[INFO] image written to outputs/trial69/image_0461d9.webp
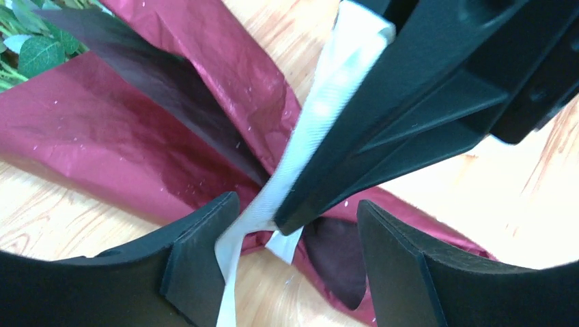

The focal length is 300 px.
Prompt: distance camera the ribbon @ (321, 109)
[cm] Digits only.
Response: 7.6

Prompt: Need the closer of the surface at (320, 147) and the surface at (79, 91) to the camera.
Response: surface at (320, 147)

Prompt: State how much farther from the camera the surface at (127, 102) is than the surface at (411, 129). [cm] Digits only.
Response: 13.9

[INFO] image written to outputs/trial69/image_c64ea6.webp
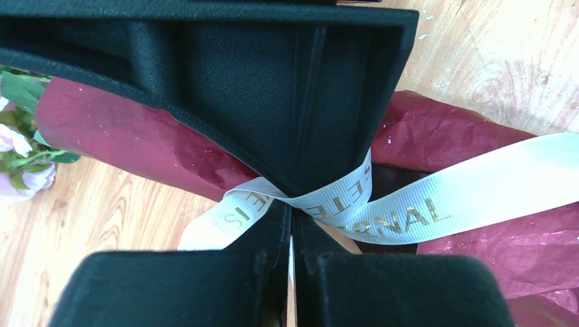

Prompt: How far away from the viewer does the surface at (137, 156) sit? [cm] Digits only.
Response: 18.9

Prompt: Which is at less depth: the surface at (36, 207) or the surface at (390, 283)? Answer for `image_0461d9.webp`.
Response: surface at (390, 283)

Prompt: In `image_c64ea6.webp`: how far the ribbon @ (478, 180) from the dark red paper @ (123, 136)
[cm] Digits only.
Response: 19.9

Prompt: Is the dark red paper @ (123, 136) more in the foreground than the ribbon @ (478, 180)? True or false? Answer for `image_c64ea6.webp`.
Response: false

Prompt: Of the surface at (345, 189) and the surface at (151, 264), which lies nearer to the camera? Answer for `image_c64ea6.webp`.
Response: surface at (151, 264)

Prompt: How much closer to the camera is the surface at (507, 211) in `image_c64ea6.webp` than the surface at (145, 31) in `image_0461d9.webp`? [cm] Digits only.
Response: 9.1

